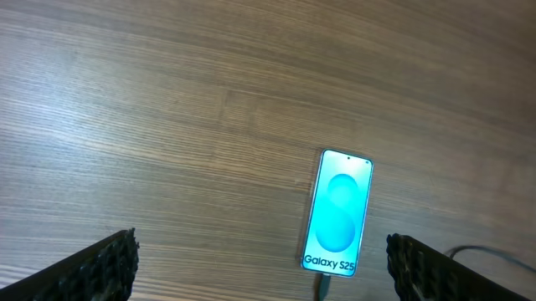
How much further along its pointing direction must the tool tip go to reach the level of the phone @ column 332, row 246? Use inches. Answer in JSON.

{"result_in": 6.7}

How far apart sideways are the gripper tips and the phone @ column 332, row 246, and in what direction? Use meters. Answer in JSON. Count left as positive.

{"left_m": -0.076}

